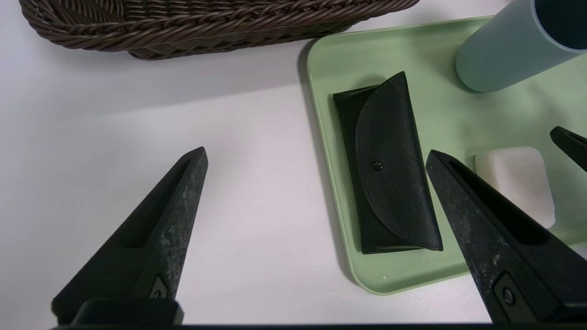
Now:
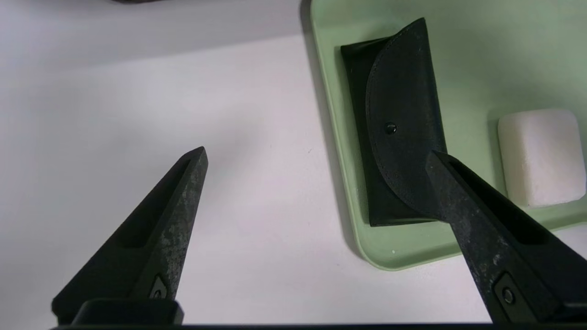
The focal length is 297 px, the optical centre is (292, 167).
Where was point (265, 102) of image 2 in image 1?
[267, 143]
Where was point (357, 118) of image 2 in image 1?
[348, 157]
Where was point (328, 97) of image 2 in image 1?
[323, 138]
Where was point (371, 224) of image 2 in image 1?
[363, 252]
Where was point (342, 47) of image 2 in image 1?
[334, 95]
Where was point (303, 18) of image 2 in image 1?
[300, 70]
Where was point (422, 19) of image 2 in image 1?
[402, 72]
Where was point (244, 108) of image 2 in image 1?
[249, 148]
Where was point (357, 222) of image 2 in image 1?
[350, 251]
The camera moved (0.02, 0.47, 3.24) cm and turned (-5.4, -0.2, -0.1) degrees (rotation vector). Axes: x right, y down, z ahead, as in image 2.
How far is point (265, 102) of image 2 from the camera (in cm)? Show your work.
In image 1: (267, 143)
Lens distortion: small
With the camera's turn undone = (267, 143) rotated by (5.4, 0.2, 0.1) degrees = (268, 114)
Disparity in y = 114 - 102 = 12 px
Pixels from centre = 114 - 167 = -53 px
Depth = (focal length * move down - pixels from centre * move ahead) / disparity = (297 * 0.47 - (-53) * 3.24) / 12 = (139.59 - (-171.72)) / 12 = 311.31 / 12 = 25.9 cm
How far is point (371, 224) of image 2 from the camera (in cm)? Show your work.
In image 1: (363, 252)
Lens distortion: small
With the camera's turn undone = (363, 252) rotated by (5.4, 0.2, 0.1) degrees = (362, 223)
Disparity in x = 362 - 371 = -9 px, too small to triangulate
Depth ≈ 25.9 cm
